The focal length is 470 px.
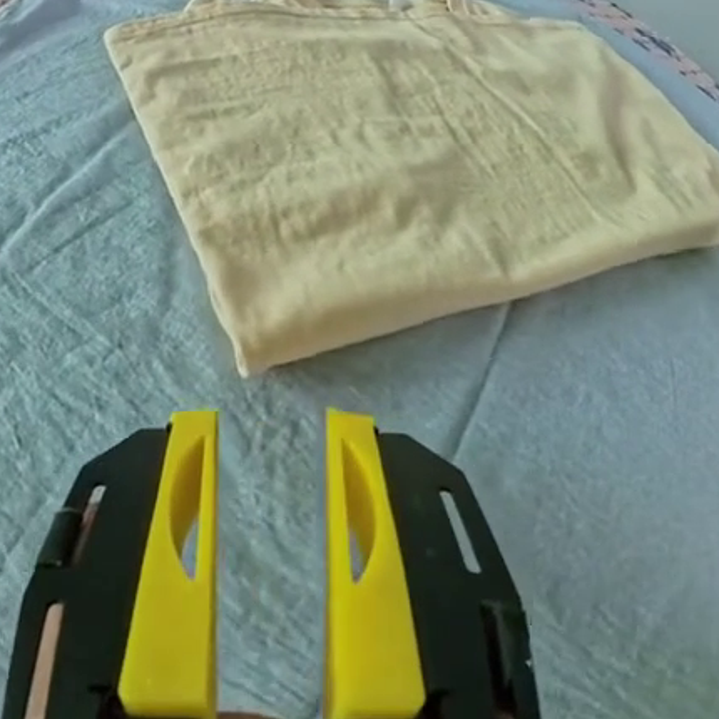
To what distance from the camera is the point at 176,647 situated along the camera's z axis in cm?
5.8

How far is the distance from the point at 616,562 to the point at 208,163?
1.059 feet

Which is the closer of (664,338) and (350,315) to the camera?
(350,315)

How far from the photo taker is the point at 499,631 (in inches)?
2.78

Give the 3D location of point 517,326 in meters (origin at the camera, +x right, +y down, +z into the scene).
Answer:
(0.094, -0.020, 0.276)

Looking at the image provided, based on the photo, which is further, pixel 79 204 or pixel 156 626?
pixel 79 204

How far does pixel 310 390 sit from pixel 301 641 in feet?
0.379

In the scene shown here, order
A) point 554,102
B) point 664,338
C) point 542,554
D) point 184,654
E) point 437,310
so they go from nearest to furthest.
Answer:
point 184,654, point 542,554, point 437,310, point 664,338, point 554,102

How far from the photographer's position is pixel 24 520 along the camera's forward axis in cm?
16.5

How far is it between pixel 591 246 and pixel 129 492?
0.330m

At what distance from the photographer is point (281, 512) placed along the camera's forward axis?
197 millimetres

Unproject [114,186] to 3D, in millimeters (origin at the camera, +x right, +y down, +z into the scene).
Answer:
(-149, -114, 263)

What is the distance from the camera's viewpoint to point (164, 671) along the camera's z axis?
0.178ft

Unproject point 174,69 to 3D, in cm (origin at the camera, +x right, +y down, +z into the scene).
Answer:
(-12.9, -22.7, 30.9)

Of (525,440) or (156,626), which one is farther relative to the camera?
(525,440)

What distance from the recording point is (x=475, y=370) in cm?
25.4

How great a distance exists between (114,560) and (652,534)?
11.01 inches

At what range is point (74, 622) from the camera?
57 millimetres

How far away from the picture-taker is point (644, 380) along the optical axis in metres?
0.285

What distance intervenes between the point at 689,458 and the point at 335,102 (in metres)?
0.340

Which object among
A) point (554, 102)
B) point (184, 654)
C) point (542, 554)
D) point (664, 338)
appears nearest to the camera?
point (184, 654)

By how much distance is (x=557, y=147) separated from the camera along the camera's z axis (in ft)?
1.209
